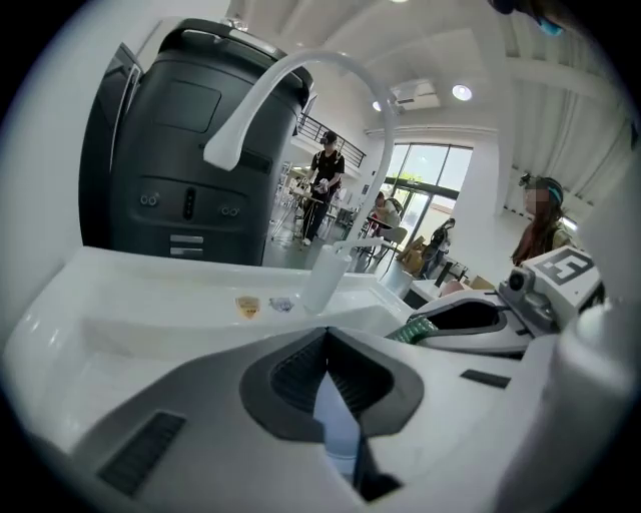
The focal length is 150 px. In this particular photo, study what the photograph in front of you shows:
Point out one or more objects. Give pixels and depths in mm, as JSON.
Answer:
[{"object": "scrubber", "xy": [415, 329], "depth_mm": 103}]

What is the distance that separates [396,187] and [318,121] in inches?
151.26

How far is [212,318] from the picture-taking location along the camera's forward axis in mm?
172

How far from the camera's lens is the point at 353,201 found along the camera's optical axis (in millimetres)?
5964

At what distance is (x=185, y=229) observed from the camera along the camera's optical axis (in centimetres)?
34.3

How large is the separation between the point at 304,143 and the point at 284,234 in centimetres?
454.6

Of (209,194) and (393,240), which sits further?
(393,240)

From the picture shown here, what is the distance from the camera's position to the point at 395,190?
5163 mm

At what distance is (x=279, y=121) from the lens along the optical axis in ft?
1.22

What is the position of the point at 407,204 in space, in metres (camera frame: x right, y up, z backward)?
(2.943, 1.728, -4.762)

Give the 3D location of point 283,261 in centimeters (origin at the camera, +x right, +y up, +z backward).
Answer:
(-42.7, -7.7, -159.5)

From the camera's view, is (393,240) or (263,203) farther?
(393,240)

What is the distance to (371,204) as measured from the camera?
229 mm

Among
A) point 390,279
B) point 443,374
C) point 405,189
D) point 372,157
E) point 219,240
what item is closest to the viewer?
point 443,374

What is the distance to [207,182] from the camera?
1.090 ft

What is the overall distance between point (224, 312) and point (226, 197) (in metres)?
0.35

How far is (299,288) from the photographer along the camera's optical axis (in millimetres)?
309

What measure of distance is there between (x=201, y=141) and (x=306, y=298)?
46.7 centimetres
